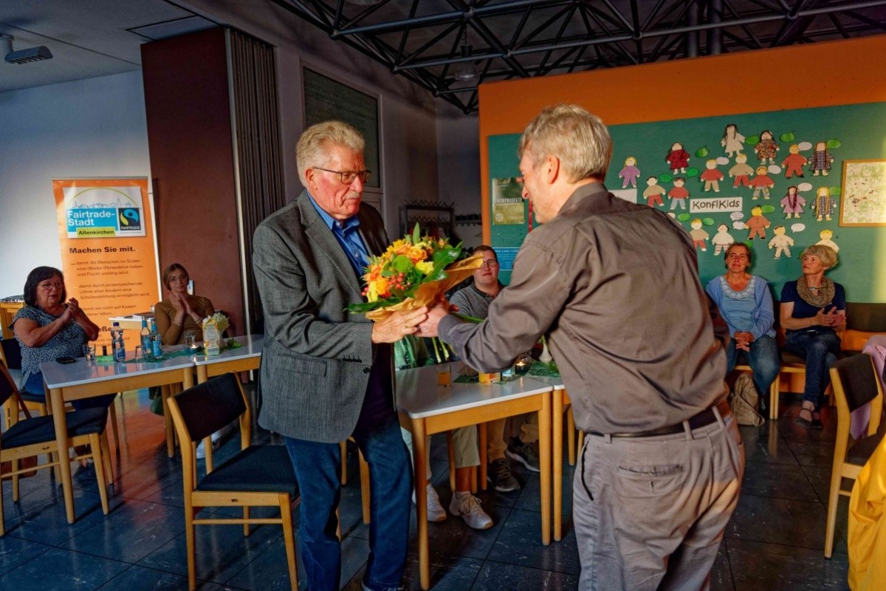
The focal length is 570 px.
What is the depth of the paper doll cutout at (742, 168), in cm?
548.8
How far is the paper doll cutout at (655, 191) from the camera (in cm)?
577.0
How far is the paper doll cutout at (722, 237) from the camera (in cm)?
559.4
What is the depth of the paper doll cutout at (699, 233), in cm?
565.6
